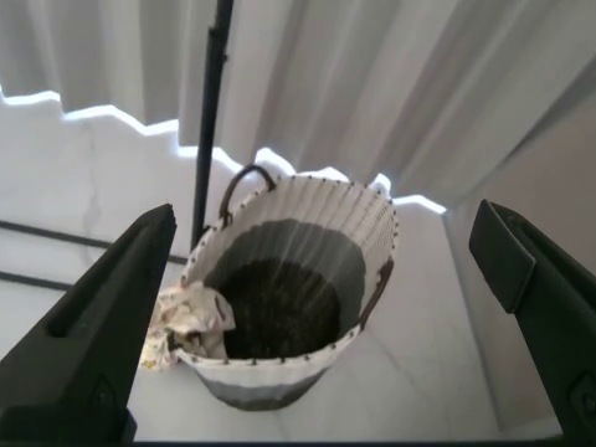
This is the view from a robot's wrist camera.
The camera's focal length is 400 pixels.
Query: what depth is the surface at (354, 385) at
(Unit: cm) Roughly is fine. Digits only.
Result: 109
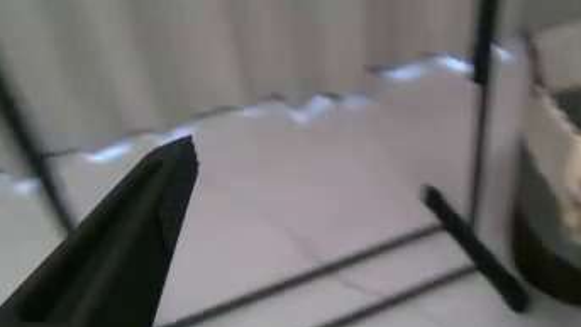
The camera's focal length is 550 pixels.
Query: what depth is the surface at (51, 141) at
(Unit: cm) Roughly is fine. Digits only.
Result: 152
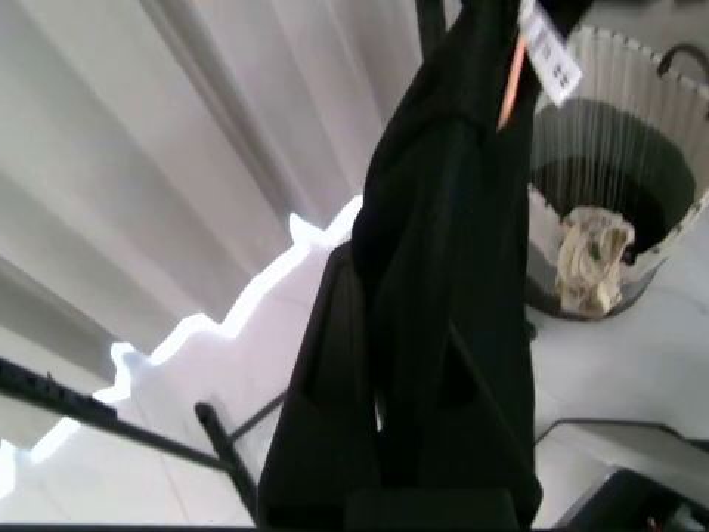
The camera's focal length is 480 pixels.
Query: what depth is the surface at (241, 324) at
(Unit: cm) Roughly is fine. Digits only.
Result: 130
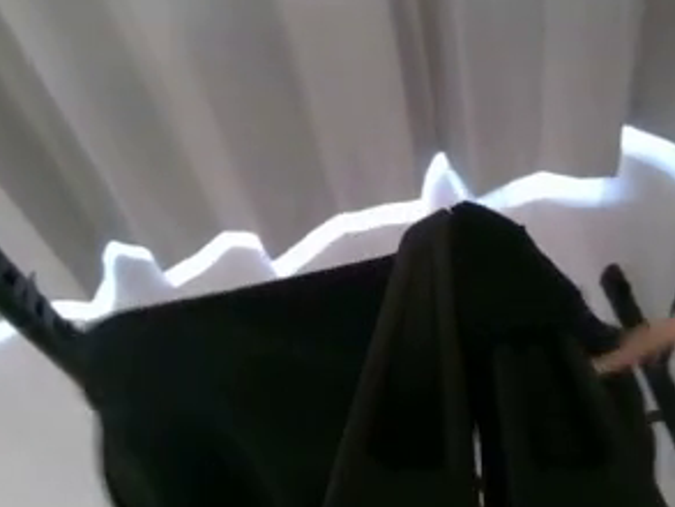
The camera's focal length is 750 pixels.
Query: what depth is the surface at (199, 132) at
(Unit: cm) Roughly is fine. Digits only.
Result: 117
